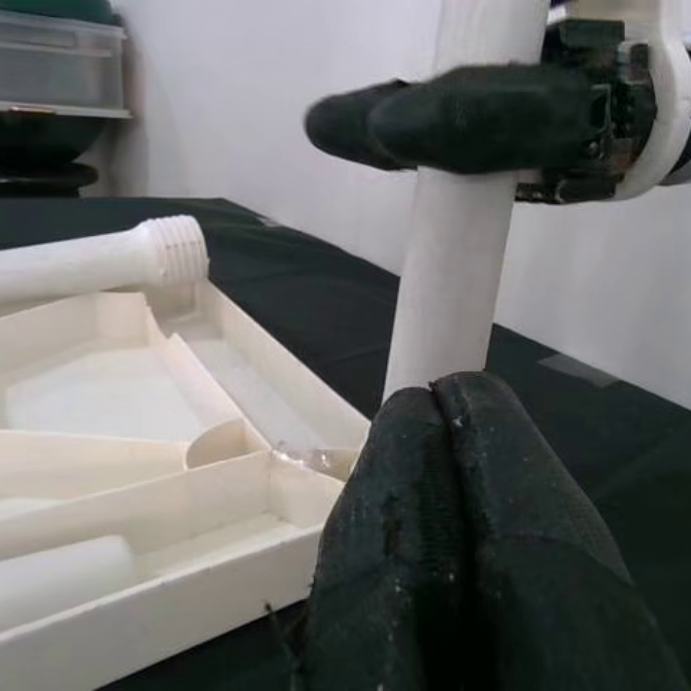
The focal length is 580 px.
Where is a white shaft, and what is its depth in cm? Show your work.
Pixel: (161, 252)
Edge pixels: (65, 242), (72, 294)
Apparent size = √((72 − 65)² + (294 − 242)²) = 52 px
Real size ≈ 3.7 cm
Distance from the camera = focal length × real size ÷ apparent size = 580 × 3.7 ÷ 52 = 41.3 cm
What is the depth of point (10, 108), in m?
0.93
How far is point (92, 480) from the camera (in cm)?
24.7
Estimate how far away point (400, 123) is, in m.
0.17
